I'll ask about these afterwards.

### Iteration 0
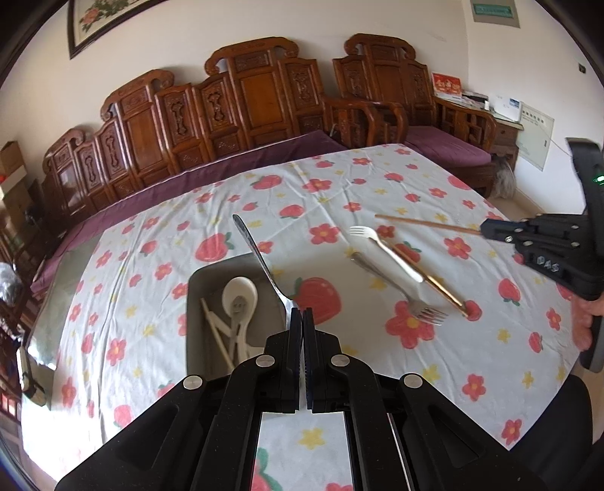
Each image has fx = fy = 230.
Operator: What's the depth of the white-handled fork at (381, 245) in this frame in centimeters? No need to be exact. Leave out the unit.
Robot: 37
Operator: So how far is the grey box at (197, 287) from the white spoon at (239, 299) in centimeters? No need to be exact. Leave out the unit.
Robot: 7

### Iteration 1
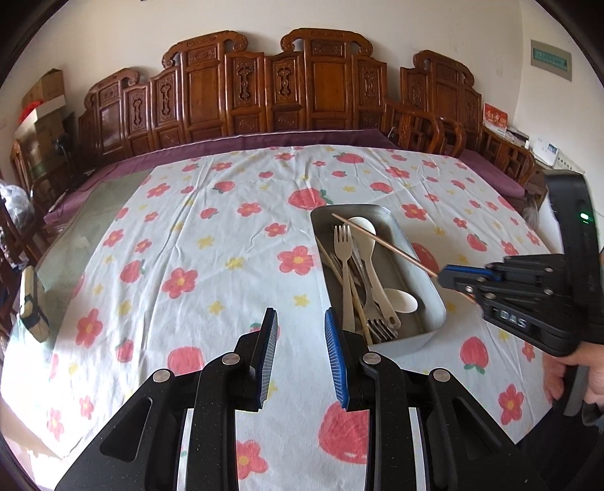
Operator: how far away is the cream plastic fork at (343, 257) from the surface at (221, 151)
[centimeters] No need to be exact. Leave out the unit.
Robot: 89
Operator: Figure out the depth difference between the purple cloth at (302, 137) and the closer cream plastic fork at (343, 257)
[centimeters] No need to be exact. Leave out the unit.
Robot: 73
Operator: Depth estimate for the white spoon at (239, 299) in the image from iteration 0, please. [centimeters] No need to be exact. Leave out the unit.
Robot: 31

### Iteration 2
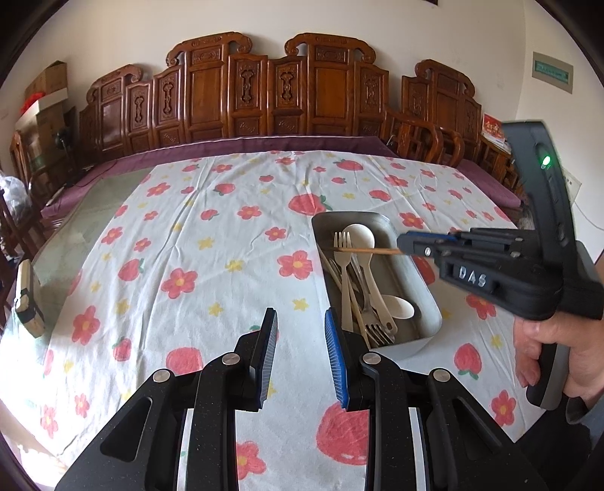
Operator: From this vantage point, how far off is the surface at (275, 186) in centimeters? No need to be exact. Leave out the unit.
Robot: 49
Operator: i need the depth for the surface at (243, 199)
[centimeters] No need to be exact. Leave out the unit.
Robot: 45
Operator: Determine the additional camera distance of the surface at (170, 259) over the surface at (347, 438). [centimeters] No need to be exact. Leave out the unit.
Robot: 15
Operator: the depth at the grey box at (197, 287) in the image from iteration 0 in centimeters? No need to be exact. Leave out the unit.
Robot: 31
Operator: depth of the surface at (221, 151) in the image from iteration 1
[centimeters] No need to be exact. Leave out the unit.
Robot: 93
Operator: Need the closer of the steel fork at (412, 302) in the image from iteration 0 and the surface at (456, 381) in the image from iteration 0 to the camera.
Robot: surface at (456, 381) in the image from iteration 0
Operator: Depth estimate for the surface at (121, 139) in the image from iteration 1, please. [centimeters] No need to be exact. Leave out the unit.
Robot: 101
